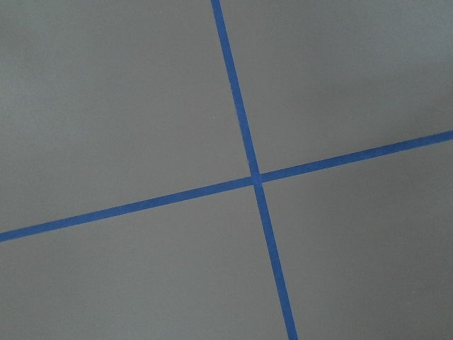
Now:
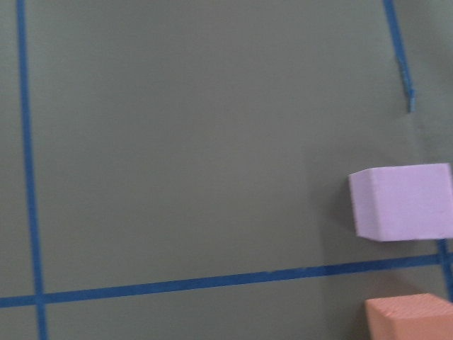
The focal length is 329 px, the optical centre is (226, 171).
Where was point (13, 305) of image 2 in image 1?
[232, 188]
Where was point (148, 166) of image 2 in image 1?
[339, 49]
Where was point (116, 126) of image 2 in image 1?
[302, 17]
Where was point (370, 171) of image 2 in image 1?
out of view
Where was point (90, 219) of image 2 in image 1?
[293, 103]
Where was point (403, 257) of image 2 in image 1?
out of view
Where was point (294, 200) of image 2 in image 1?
out of view
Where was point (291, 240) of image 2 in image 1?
out of view
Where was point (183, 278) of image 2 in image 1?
[387, 144]
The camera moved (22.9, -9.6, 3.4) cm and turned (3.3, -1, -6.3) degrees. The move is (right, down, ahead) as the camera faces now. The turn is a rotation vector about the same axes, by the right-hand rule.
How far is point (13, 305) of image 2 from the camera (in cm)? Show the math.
Match in image 1: (232, 188)
Lens distortion: small
Corrected for the turn = (232, 188) rotated by (-3.3, 1, 6.3) degrees = (235, 208)
Disparity in x = 235 - 13 = 222 px
Pixels from centre = 235 - 226 = 9 px
Depth = (focal length · move right - pixels from centre · move ahead) / disparity = (329 · 22.9 - 9 · 3.4) / 222 = (7534.1 - 30.6) / 222 = 7503.5 / 222 = 33.8 cm
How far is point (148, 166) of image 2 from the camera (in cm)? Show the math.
Match in image 1: (339, 49)
Lens distortion: small
Corrected for the turn = (339, 49) rotated by (-3.3, 1, 6.3) degrees = (355, 83)
Disparity in x = 355 - 148 = 207 px
Pixels from centre = 355 - 226 = 129 px
Depth = (focal length · move right - pixels from centre · move ahead) / disparity = (329 · 22.9 - 129 · 3.4) / 207 = (7534.1 - 438.6) / 207 = 7095.5 / 207 = 34.3 cm
